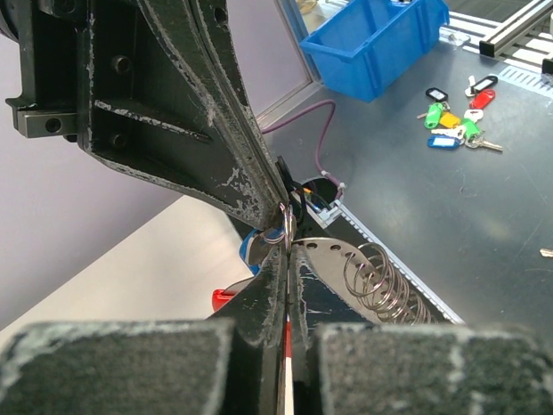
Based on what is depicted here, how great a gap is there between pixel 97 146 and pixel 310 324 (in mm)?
122

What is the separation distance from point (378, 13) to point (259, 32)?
25.6 cm

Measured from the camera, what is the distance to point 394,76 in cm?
71.0

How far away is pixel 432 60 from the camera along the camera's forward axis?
28.02 inches

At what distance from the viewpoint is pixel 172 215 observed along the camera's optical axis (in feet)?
2.55

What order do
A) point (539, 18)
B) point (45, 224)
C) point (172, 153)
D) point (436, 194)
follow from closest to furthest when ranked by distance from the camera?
point (172, 153)
point (436, 194)
point (539, 18)
point (45, 224)

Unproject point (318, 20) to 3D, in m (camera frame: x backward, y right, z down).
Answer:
(-1.017, 0.113, -0.500)

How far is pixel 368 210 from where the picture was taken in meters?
0.56

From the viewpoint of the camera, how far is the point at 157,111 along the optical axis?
0.15m

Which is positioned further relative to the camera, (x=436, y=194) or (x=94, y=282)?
(x=94, y=282)

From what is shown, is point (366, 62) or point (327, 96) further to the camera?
point (327, 96)

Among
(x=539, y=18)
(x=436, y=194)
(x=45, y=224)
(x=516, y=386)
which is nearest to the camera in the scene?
(x=516, y=386)

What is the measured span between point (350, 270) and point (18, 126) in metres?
0.14

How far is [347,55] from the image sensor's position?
0.64 metres

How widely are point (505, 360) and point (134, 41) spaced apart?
0.508 ft

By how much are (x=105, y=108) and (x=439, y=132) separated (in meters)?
0.55

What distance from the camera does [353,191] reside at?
0.60 metres

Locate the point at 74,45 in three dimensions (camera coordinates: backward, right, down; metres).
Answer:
(-0.148, -0.077, -0.062)

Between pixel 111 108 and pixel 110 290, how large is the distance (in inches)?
25.59

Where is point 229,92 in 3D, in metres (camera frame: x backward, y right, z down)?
(-0.139, -0.017, -0.042)

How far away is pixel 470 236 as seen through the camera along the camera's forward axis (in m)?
0.47

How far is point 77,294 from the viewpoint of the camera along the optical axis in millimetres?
754

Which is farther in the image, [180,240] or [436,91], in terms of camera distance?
[180,240]
